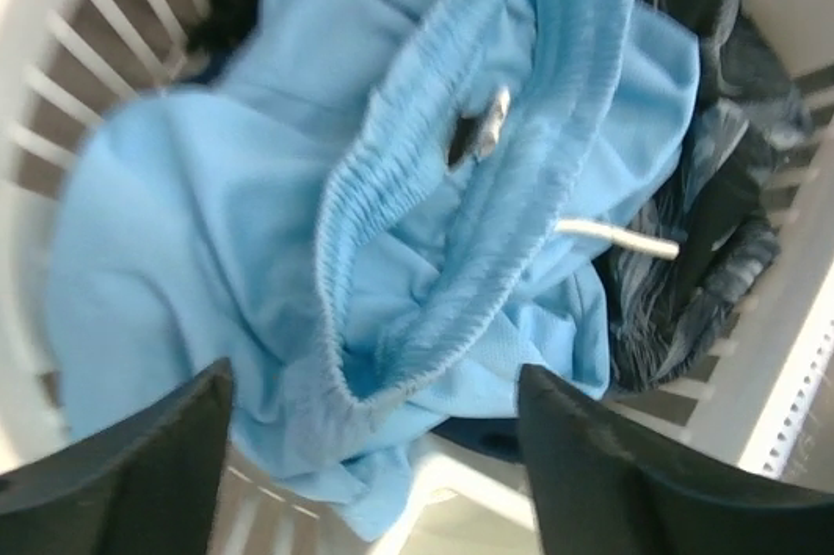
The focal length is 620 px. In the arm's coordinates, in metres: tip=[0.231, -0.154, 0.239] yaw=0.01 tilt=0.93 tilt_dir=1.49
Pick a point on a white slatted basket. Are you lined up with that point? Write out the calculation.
White slatted basket: pixel (69, 16)
Going straight down, the gripper lands at: (356, 355)
Error right in the image: about -0.112 m
Error up in the image: about 0.132 m
Image right, in the arm's axes = (cos(yaw), sin(yaw)) = (cos(0.01), sin(0.01)) = (1.000, 0.010)
Image up, in the arm's axes = (-sin(yaw), cos(yaw)) = (-0.010, 1.000)
Move = error right * image right + error up * image up = -0.112 * (1.000, 0.010) + 0.132 * (-0.010, 1.000) = (-0.113, 0.131) m
Goal = tip + move = (0.231, -0.154) + (-0.113, 0.131) = (0.118, -0.023) m
Distance to move = sqrt((-0.113)^2 + 0.131^2) = 0.173 m
Lined up (within 0.02 m)? 0.173 >= 0.02, so no
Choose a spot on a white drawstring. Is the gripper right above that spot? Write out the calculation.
White drawstring: pixel (662, 248)
Going straight down, the gripper lands at: (356, 355)
Error right in the image: about 0.135 m
Error up in the image: about 0.046 m
Image right, in the arm's axes = (cos(yaw), sin(yaw)) = (cos(0.01), sin(0.01)) = (1.000, 0.010)
Image up, in the arm's axes = (-sin(yaw), cos(yaw)) = (-0.010, 1.000)
Move = error right * image right + error up * image up = 0.135 * (1.000, 0.010) + 0.046 * (-0.010, 1.000) = (0.135, 0.047) m
Goal = tip + move = (0.231, -0.154) + (0.135, 0.047) = (0.366, -0.107) m
Distance to move = sqrt(0.135^2 + 0.047^2) = 0.143 m
Lined up (within 0.02 m)? 0.143 >= 0.02, so no
